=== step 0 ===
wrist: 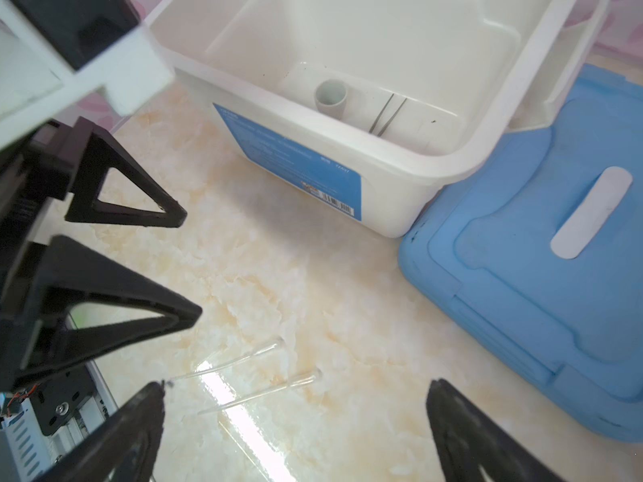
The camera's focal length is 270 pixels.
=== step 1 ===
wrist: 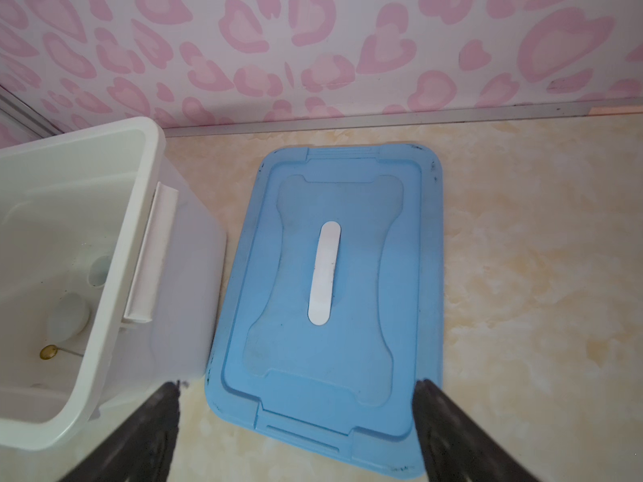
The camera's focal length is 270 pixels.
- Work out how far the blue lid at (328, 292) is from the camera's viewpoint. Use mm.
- 302mm
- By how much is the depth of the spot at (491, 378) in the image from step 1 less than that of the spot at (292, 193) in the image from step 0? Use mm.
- 101mm
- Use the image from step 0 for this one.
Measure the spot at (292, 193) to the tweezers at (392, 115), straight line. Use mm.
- 170mm
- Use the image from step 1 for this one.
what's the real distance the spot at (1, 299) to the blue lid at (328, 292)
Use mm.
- 430mm
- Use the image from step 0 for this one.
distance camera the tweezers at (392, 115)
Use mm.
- 383mm
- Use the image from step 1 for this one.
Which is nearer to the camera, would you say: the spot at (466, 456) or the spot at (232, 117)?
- the spot at (466, 456)
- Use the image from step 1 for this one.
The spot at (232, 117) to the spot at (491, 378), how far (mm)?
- 489mm
